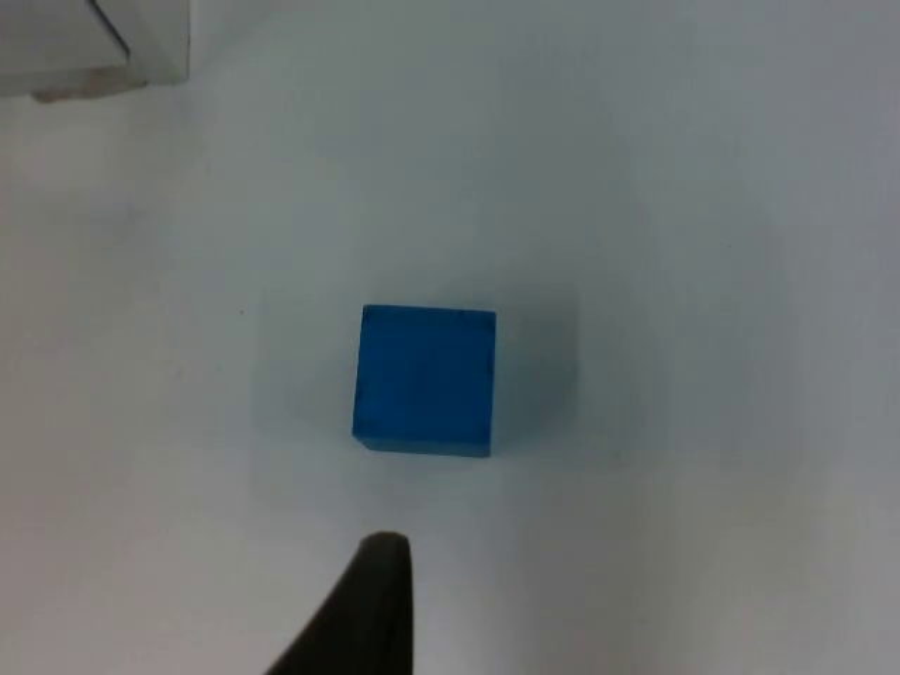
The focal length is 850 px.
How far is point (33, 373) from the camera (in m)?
0.372
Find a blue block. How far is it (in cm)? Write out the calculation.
Location: (425, 380)
Opposite edges: (357, 375), (494, 385)
Size in pixels = √((494 - 357)² + (385 - 375)²) = 137 px
Physical size ≈ 5.0 cm
Depth = focal length · physical size / size in pixels = 850 · 5.0 / 137 = 31.0 cm
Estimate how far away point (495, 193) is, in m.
0.381
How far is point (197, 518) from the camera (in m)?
0.353
